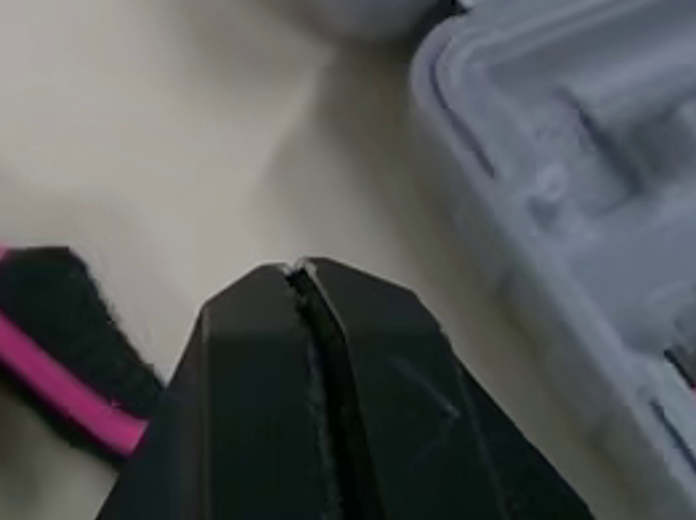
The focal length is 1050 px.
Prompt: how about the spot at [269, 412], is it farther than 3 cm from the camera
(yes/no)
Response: yes

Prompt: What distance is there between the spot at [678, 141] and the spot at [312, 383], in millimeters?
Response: 135 mm

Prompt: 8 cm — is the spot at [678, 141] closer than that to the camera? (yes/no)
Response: no

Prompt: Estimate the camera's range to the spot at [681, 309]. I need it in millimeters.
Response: 176 mm

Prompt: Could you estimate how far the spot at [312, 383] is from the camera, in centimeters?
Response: 7.3 cm

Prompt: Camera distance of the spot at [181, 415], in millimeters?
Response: 70 mm

